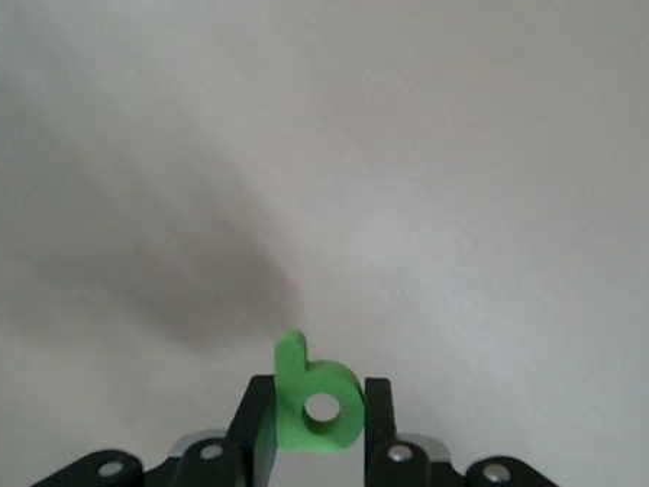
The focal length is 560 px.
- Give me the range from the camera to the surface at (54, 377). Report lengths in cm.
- 19.4 cm.
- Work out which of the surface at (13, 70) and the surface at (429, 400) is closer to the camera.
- The surface at (13, 70).
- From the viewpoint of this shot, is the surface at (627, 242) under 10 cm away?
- No.
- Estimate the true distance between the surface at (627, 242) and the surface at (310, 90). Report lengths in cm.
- 14.3 cm.
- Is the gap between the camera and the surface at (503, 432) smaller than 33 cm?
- Yes.
